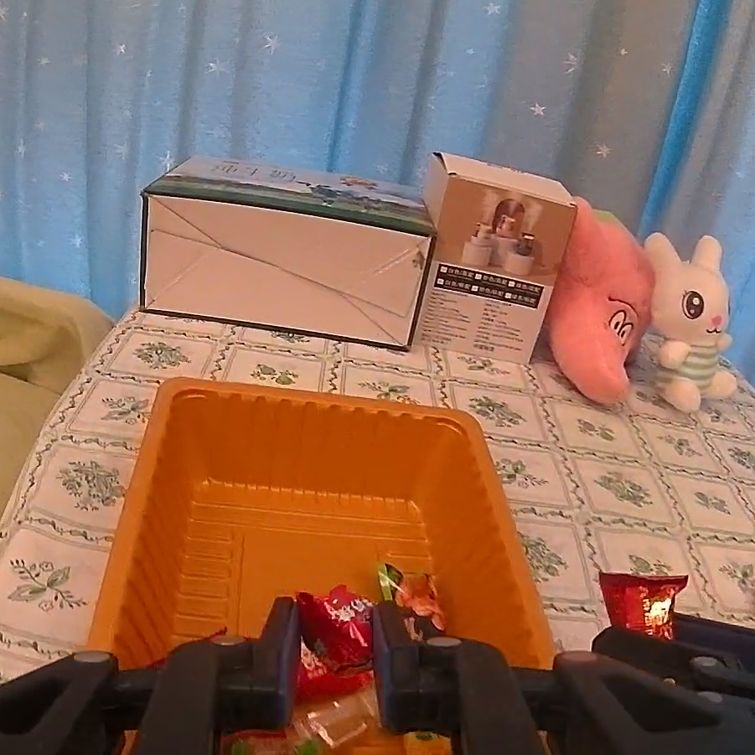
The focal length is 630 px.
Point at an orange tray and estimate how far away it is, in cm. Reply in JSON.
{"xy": [465, 478], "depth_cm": 39.5}
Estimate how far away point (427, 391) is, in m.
0.563
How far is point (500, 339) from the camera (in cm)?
62.6
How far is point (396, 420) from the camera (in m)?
0.417
